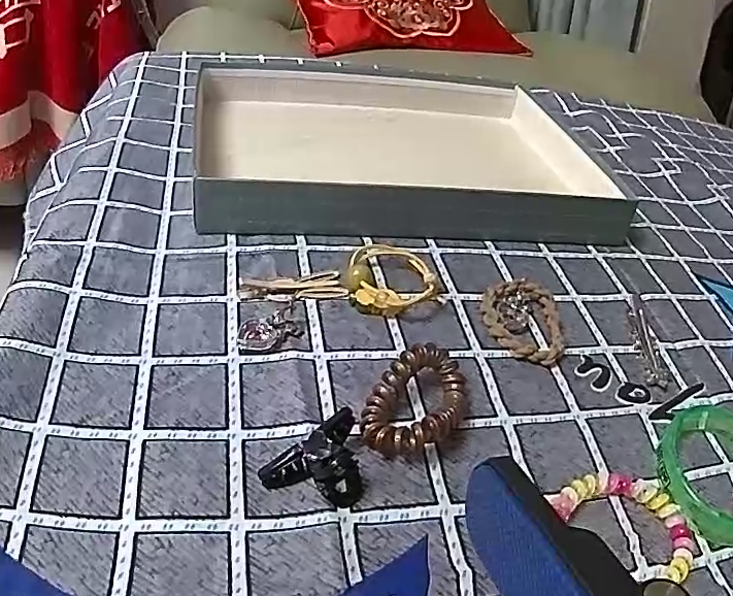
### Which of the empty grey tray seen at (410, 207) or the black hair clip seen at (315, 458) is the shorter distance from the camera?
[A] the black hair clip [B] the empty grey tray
[A]

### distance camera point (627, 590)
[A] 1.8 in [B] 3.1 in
[B]

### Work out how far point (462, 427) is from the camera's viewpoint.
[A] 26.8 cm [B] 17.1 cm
[A]

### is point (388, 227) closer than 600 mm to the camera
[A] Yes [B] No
[A]

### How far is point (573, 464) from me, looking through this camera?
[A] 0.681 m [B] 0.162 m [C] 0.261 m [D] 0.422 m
[C]

